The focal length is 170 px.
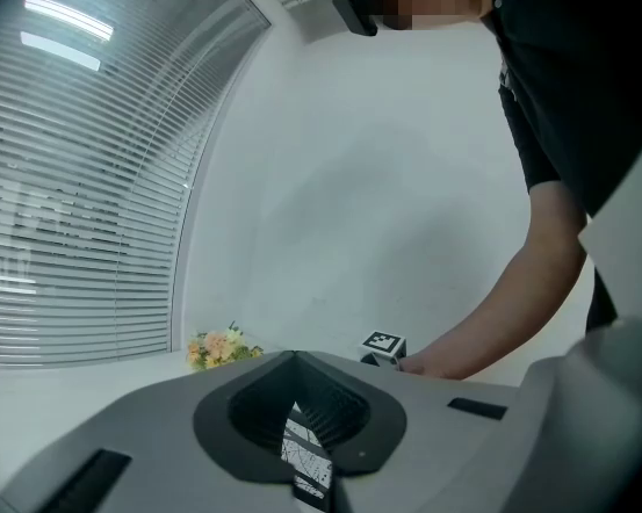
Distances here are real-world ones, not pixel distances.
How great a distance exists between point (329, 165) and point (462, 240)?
506 millimetres

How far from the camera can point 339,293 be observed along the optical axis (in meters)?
0.56

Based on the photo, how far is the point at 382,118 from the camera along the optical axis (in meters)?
0.55

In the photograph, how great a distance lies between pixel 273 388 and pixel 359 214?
551 mm

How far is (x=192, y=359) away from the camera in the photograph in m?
0.36

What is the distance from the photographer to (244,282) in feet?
2.27

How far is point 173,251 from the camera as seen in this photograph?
1.318 ft

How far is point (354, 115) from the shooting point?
59.7cm

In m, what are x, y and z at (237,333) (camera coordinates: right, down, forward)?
(-0.231, 0.217, 0.428)

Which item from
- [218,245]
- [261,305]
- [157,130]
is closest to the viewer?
[157,130]

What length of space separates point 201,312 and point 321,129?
84.9 centimetres

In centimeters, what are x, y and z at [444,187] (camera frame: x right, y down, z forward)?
(37.6, -21.0, 46.8)

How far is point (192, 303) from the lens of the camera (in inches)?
18.32

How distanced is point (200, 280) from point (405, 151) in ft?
2.64

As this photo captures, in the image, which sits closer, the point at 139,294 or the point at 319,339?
the point at 139,294

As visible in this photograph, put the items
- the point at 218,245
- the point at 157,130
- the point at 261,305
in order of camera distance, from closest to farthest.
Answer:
1. the point at 157,130
2. the point at 218,245
3. the point at 261,305

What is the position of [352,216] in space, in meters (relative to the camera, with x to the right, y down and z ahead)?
(0.104, -0.132, 0.572)

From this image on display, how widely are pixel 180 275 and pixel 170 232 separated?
0.440 ft

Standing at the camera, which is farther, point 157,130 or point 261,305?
point 261,305

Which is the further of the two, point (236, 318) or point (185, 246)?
point (236, 318)

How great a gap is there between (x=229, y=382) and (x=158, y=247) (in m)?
0.50

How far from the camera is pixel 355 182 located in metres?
0.58

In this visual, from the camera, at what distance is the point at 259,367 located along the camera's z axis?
0.08 m
